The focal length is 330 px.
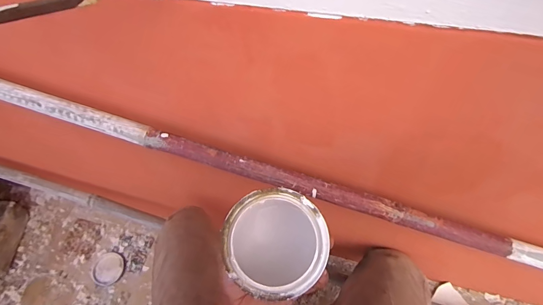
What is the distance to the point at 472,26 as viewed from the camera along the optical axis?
0.282m

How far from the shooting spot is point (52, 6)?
266 mm

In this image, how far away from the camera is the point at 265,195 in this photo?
0.332m

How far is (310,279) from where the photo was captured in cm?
30.3

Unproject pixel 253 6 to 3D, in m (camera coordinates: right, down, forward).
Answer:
(-0.018, -0.142, 0.318)

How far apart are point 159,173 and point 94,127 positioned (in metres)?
0.564

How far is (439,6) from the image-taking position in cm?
27.3

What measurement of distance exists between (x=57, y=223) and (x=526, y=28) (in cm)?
119.7

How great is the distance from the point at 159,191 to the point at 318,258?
2.756 feet

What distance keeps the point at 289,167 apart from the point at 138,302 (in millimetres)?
654

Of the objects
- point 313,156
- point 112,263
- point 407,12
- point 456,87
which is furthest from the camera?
point 112,263

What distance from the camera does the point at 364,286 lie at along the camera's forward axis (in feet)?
2.135

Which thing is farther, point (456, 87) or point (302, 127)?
point (302, 127)

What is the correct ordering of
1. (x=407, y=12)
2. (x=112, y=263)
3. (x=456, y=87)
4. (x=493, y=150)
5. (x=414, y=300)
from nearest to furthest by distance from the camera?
(x=407, y=12), (x=456, y=87), (x=493, y=150), (x=414, y=300), (x=112, y=263)

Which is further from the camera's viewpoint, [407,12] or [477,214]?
[477,214]

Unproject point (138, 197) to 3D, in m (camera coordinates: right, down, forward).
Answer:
(-0.413, 0.139, 1.019)

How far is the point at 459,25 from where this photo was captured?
28.3cm

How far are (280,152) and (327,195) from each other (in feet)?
0.325

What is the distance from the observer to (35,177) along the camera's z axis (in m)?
0.867

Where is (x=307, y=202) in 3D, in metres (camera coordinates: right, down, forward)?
(0.036, 0.050, 0.324)

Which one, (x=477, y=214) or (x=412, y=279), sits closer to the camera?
(x=477, y=214)

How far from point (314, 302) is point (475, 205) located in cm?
52.8

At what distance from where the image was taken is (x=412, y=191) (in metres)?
0.514
